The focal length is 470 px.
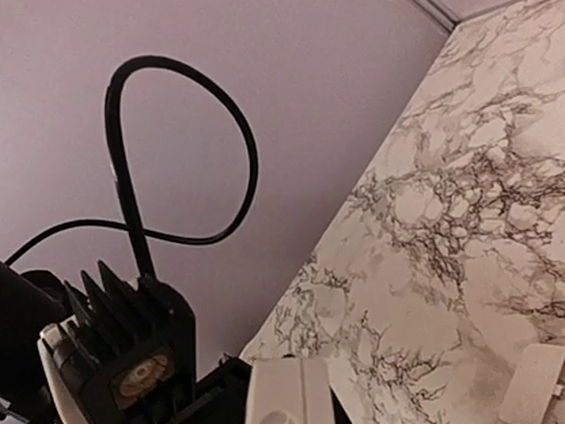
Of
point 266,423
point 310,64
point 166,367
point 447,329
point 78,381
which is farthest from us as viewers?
point 310,64

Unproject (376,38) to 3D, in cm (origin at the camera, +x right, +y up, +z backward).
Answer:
(16.5, 30.4, -77.3)

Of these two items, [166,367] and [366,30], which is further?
[366,30]

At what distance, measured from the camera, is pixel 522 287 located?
1.017ft

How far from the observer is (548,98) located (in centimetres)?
40.2

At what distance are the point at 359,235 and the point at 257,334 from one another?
0.237 metres

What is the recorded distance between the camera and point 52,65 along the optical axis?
26.08 inches

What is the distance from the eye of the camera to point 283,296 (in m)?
0.714

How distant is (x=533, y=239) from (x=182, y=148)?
54.1 centimetres

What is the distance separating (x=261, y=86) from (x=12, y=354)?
63.1 cm

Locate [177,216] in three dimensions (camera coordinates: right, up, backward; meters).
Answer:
(-0.167, -0.007, -0.732)

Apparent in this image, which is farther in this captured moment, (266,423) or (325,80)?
(325,80)

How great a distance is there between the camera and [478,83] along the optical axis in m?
0.549

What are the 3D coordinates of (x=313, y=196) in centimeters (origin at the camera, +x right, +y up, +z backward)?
(5.0, 2.6, -77.2)

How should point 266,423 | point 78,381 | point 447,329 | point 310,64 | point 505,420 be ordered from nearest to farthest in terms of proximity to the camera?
1. point 266,423
2. point 78,381
3. point 505,420
4. point 447,329
5. point 310,64

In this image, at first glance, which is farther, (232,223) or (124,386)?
(232,223)

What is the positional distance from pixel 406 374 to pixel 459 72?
44.2cm

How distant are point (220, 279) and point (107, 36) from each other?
437mm

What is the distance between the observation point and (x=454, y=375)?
1.043ft

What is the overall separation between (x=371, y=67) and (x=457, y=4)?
19.6 cm

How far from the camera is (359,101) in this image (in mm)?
774

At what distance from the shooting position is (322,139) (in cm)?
76.6

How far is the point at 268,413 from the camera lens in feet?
0.249
